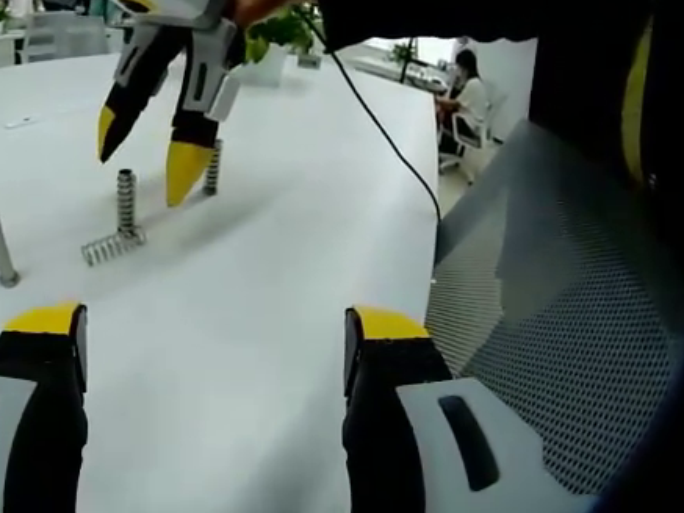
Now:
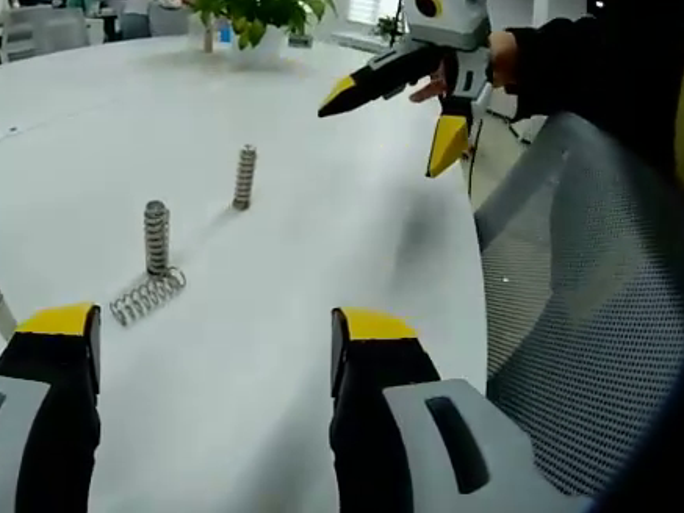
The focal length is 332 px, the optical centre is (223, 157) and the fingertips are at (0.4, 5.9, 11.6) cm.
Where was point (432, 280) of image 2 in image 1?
[378, 267]
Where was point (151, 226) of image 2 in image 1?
[122, 188]
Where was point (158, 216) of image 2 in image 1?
[128, 180]
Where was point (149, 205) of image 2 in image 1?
[121, 172]
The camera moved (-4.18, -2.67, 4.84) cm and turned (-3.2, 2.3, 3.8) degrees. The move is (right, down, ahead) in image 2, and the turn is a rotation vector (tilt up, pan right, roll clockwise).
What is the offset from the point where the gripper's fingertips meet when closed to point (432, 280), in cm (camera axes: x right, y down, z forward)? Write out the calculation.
In image 1: (378, 267)
Lens distortion: too large to triangulate
Estimated depth ≈ 21.7 cm
Right of the camera ≈ 17.0 cm
Down from the camera ≈ 10.0 cm
Offset = (right, down, depth) - fingertips = (17.0, 10.0, 21.7) - (0.4, 5.9, 11.6) = (16.6, 4.1, 10.1) cm
Would closing now pinch that exact spot? no
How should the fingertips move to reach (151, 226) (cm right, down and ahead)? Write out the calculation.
In image 1: (122, 188)
Lens distortion: small
Corrected for the turn = (122, 188) rotated by (3.2, -2.3, -3.8) degrees = (109, 177)
Shift in y = 177 - 226 = -49 px
Pixels from centre = 177 - 157 = 20 px
Depth = (focal length × move down - pixels from centre × move ahead) / shift = (332 × (-2.67) - 20 × 4.84) / (-49) = (-886.44 - 96.8) / (-49) = -983.24 / (-49) = 20.1 cm
Right of the camera ≈ -4.5 cm
Down from the camera ≈ 4.3 cm
Offset = (right, down, depth) - fingertips = (-4.5, 4.3, 20.1) - (0.4, 5.9, 11.6) = (-4.9, -1.6, 8.5) cm
Would closing now pinch that exact spot? no
